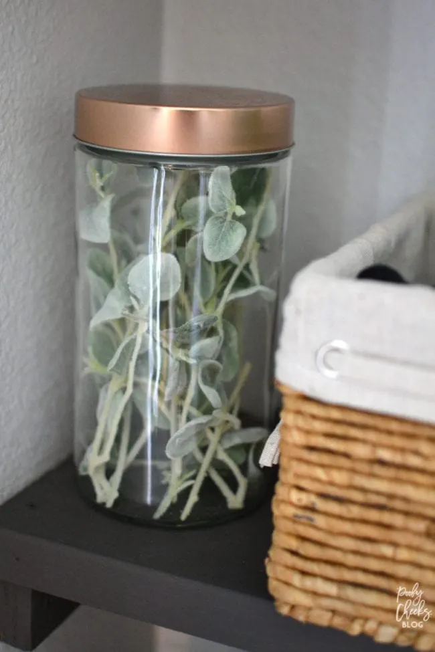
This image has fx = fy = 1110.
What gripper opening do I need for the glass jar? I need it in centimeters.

10.2 cm.

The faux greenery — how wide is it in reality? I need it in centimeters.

9.6 cm.

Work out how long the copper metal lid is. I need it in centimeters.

10.3 cm.

